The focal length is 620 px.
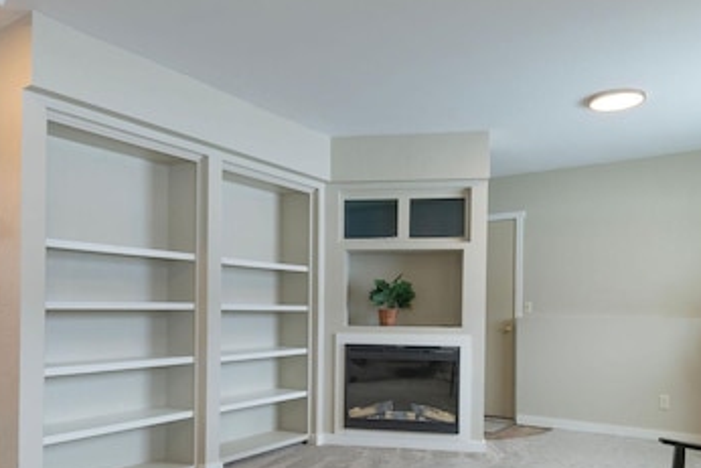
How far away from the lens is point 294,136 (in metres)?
4.63

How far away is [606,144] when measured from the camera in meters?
5.22

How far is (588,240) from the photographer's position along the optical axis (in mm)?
5837

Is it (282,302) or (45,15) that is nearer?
(45,15)

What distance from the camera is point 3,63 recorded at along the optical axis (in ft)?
9.97

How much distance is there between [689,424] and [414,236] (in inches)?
110

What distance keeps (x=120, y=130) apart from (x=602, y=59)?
8.52 ft

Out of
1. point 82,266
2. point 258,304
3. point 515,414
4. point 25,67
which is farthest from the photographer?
point 515,414

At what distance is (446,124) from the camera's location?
467 centimetres

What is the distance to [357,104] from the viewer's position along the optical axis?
422 centimetres

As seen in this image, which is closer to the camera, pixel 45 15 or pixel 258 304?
pixel 45 15

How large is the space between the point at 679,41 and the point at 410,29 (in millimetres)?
1333

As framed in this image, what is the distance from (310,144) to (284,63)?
127 cm

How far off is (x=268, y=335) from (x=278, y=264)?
2.06ft

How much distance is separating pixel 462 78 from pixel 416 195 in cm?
139

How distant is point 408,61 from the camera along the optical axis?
139 inches

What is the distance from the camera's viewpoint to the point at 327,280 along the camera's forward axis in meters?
4.97

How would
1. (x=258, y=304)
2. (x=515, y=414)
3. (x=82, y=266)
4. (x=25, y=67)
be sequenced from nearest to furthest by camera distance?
(x=25, y=67)
(x=82, y=266)
(x=258, y=304)
(x=515, y=414)

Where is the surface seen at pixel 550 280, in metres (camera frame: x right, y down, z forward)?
(1.88, 0.46, 5.99)

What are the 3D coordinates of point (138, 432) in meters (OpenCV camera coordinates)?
(-1.36, 1.27, 3.79)

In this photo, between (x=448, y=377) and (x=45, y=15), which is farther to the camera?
(x=448, y=377)

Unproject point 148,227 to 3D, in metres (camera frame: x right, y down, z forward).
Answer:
(-1.31, -0.03, 3.99)

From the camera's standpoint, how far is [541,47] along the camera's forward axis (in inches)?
132
